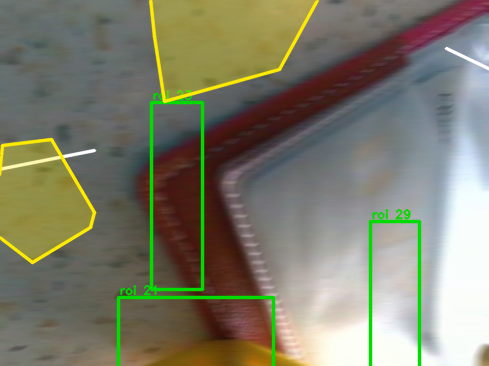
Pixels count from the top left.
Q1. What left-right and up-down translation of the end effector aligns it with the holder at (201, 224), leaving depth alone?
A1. 0.5 cm to the left / 3.7 cm up

